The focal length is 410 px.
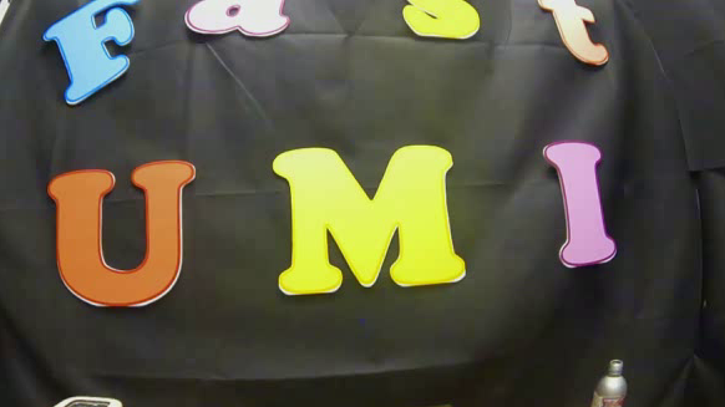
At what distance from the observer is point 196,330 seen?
0.564m

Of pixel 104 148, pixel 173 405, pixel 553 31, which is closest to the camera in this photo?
pixel 173 405

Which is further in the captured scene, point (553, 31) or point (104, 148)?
point (553, 31)

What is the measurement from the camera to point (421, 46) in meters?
0.731

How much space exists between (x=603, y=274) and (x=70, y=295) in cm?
100.9

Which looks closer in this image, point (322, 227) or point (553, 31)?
point (322, 227)

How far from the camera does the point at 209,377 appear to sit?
0.547 m

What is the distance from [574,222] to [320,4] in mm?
696

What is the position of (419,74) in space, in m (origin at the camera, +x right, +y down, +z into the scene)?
(0.110, -0.282, 0.719)

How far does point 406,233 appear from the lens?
65.1 centimetres

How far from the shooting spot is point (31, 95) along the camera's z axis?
1.960ft

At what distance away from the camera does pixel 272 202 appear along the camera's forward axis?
0.630 m

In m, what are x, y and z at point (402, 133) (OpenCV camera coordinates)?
(0.072, -0.141, 0.692)

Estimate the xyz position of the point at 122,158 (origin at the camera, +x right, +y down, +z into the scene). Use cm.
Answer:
(-42.1, -10.6, 61.4)

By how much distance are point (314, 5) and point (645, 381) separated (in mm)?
1148

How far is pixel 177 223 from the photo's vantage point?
1.966ft

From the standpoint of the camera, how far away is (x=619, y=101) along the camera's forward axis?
29.58 inches

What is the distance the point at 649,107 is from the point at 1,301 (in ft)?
4.710

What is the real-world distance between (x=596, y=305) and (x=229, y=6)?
99.7 cm

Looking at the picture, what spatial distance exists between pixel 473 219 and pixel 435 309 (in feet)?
0.616

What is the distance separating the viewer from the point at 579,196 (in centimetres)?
70.8

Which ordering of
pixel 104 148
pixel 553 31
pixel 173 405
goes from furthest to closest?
pixel 553 31, pixel 104 148, pixel 173 405

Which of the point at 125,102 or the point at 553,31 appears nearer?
the point at 125,102
